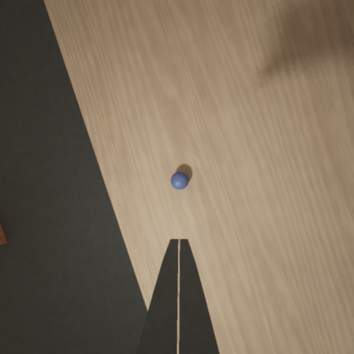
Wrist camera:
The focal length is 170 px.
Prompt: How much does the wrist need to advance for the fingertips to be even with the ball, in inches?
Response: 8.9

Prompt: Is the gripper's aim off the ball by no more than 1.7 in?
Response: Nope.

